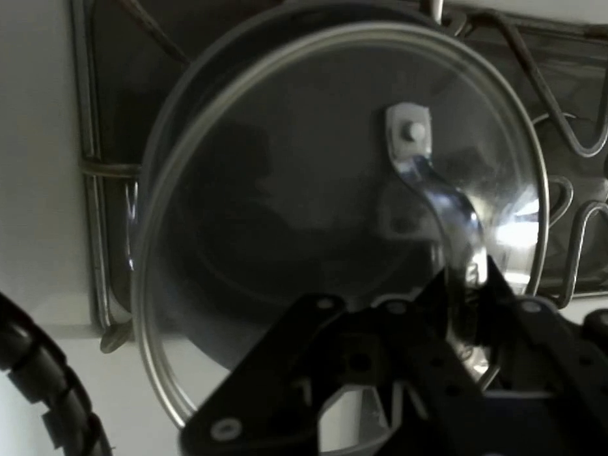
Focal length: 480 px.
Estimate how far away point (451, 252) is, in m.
0.144
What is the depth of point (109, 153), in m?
0.272
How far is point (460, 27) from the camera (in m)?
0.313
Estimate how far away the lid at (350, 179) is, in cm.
17.7
